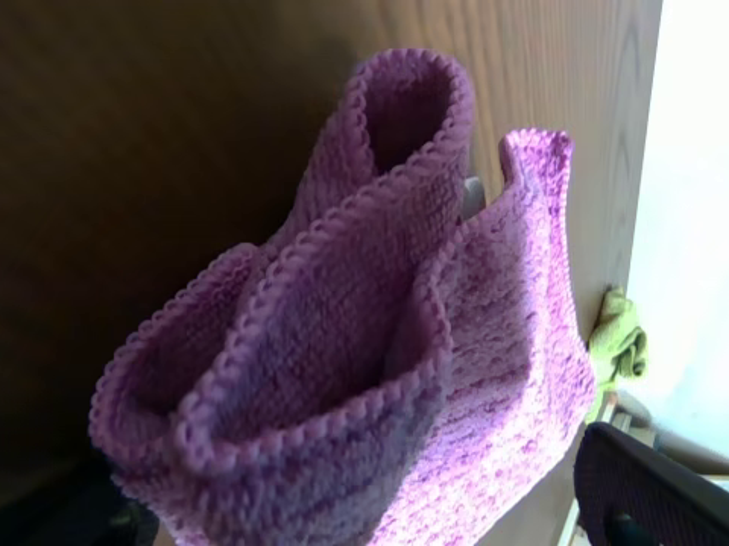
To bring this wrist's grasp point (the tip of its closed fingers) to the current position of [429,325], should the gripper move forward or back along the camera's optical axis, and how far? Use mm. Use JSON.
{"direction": "back", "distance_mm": 25}

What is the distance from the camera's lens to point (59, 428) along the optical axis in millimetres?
81

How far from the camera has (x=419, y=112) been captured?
85mm

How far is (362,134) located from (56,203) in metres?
0.05

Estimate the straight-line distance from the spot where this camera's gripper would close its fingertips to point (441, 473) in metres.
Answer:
0.03

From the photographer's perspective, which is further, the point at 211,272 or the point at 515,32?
the point at 515,32

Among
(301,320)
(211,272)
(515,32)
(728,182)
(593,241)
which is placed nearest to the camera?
(301,320)

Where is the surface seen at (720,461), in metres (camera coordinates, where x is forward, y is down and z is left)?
(1.300, 0.501, -0.944)

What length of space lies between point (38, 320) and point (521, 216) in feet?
0.28

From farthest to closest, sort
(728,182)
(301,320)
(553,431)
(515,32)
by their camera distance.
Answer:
(728,182) → (515,32) → (553,431) → (301,320)

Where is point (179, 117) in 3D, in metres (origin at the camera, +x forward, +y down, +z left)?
(0.084, -0.027, 0.031)

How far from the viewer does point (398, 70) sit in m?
0.08

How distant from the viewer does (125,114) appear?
76mm

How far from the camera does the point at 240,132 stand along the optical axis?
0.10m

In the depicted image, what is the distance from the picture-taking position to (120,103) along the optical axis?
0.07 metres

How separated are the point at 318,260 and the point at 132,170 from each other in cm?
3.8

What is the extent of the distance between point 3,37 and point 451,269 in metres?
0.07

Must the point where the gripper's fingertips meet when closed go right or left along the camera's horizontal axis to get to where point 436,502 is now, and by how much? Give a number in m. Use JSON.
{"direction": "right", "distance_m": 0.020}

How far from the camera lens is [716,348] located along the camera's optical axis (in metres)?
0.86

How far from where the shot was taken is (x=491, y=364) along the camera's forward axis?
105 mm

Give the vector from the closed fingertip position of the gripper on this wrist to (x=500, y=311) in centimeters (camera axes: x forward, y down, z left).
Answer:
(0.4, -2.6, -2.9)

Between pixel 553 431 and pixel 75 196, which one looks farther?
pixel 553 431

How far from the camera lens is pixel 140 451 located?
2.69 inches

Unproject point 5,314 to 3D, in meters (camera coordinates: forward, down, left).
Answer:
(0.070, 0.006, 0.052)

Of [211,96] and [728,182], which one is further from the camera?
[728,182]

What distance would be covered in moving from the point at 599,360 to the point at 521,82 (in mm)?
480

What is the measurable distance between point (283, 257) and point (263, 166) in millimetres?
44
